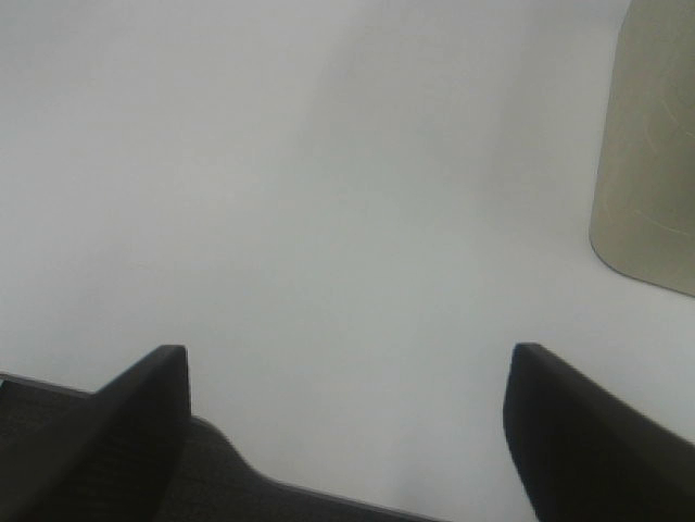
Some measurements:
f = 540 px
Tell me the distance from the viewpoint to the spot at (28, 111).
The camera is 462 millimetres from the spot at (28, 111).
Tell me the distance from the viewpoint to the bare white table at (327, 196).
The camera is 421 millimetres from the bare white table at (327, 196).
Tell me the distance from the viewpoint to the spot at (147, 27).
The camera is 527 millimetres from the spot at (147, 27).
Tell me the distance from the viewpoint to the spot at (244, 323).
The camera is 362 millimetres from the spot at (244, 323).
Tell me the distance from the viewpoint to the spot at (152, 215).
The camera is 407 millimetres from the spot at (152, 215).
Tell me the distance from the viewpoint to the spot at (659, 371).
The camera is 351 millimetres from the spot at (659, 371).
